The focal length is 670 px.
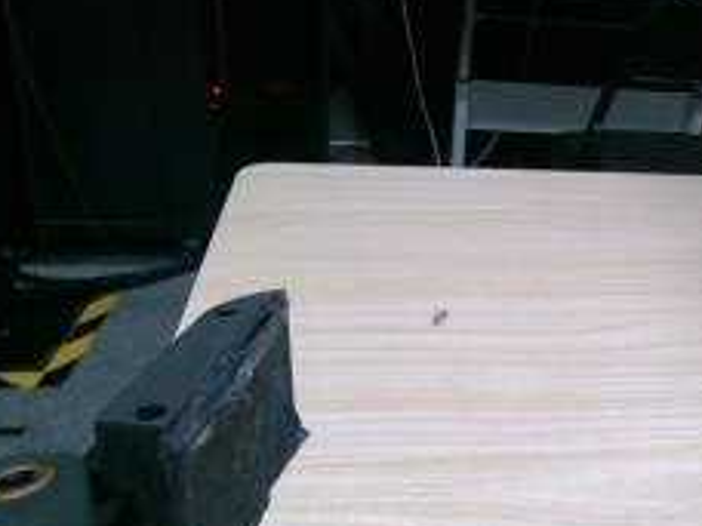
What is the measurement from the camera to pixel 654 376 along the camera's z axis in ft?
0.854

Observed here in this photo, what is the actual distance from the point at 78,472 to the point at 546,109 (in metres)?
2.058

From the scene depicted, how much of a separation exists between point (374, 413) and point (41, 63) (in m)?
1.588

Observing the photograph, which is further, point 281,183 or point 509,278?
point 281,183

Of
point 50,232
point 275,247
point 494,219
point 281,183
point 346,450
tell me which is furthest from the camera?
point 50,232

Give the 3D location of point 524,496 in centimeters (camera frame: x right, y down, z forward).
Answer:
(5.5, 7.5, 20.4)

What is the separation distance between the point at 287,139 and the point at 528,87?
71.9 centimetres

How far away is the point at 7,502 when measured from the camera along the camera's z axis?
0.065 m

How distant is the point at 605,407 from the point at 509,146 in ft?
6.471

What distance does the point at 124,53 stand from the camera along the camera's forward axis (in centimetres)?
159.9

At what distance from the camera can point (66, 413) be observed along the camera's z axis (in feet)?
4.188

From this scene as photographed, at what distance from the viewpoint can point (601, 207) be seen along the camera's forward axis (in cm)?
43.4

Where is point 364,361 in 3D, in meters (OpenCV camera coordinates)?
(0.006, 0.040, 0.274)

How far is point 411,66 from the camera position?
212.3 centimetres

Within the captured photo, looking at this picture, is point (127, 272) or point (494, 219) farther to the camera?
point (127, 272)

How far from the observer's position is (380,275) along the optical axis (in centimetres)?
34.3

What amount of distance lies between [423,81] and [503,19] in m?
0.305

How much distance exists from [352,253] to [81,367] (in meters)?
1.175

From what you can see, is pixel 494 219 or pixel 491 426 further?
pixel 494 219

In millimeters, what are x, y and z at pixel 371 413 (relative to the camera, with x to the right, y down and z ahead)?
(8, 55, 245)

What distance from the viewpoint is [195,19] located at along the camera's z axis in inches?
61.85

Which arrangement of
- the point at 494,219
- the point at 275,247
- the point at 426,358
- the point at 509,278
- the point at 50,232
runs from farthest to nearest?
the point at 50,232 > the point at 494,219 > the point at 275,247 > the point at 509,278 > the point at 426,358

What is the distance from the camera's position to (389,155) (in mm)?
2286
